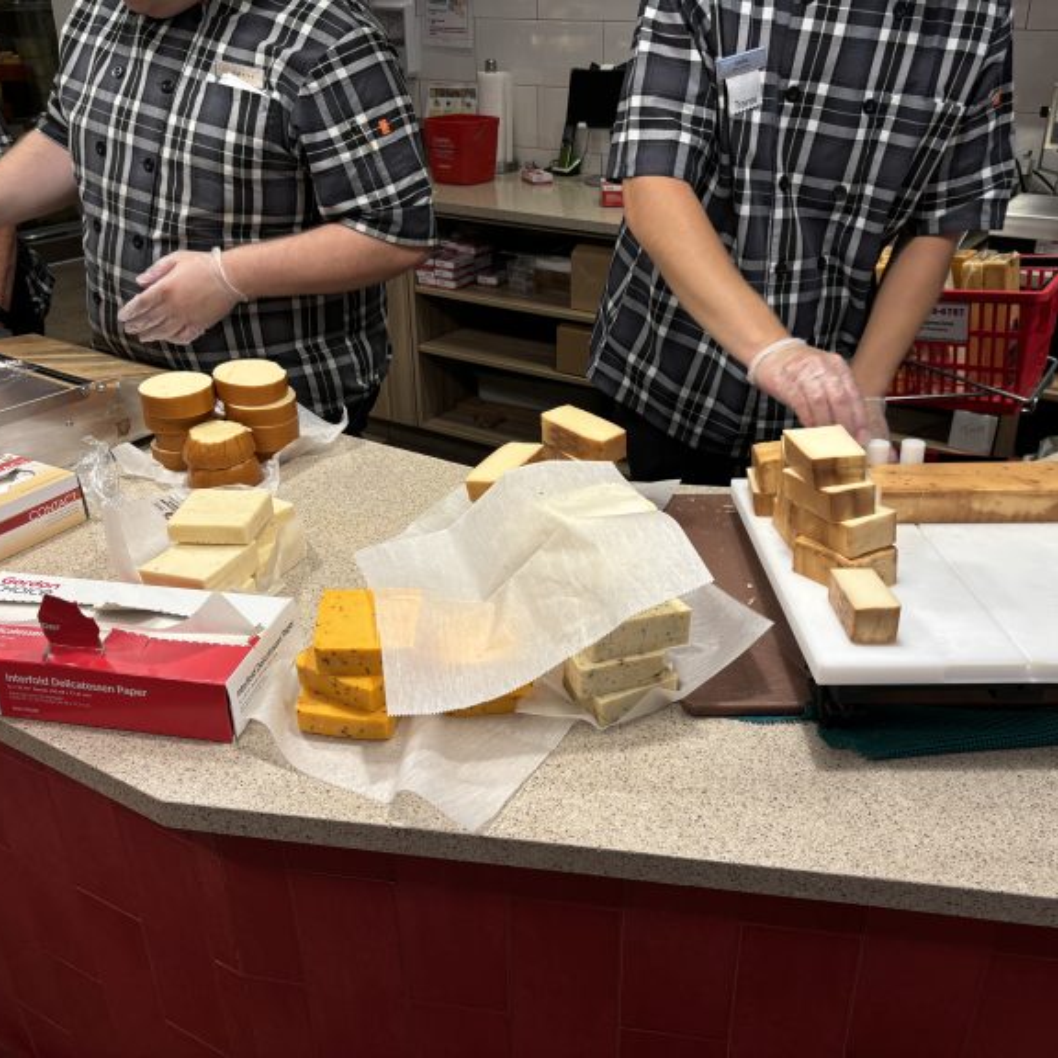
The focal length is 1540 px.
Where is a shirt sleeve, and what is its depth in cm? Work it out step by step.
Pixel: (976, 155)
Opposite edges: (954, 230), (1011, 21)
Span in pixels = √((1011 − 954)² + (230 − 21)²) = 217 px
True span ≈ 25.8 cm
Distance from the camera = focal length × true span ÷ span in pixels = 1540 × 25.8 ÷ 217 = 183.1 cm
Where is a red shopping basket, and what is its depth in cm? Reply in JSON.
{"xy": [989, 344], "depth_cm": 209.5}
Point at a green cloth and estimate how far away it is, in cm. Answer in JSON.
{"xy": [989, 728], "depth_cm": 129.8}
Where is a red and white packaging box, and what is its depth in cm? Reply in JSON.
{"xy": [118, 676], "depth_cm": 130.2}
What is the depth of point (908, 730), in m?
1.298
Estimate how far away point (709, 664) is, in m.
1.372
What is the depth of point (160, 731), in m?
1.320
